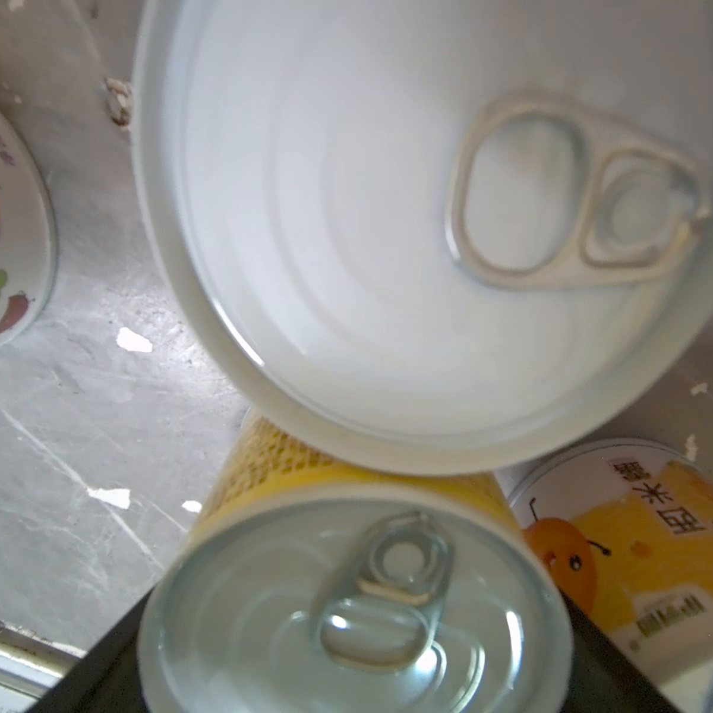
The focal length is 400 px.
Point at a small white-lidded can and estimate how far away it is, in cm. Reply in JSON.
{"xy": [434, 630], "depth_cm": 6.6}
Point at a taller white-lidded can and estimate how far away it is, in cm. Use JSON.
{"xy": [453, 194], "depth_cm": 5.1}
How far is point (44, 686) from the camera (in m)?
0.17
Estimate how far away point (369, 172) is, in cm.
5.0
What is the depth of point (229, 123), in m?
0.05
